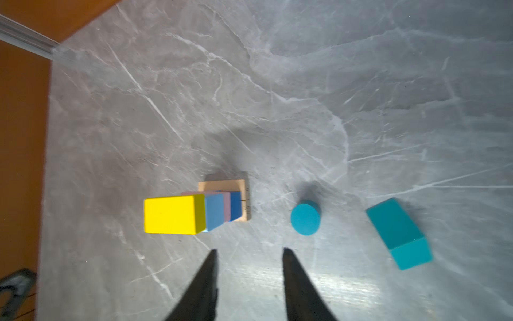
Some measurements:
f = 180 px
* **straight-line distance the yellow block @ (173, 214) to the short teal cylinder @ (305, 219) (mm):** 127
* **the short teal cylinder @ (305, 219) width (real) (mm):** 29
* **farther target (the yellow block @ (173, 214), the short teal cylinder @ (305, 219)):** short teal cylinder
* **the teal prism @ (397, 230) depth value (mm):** 161
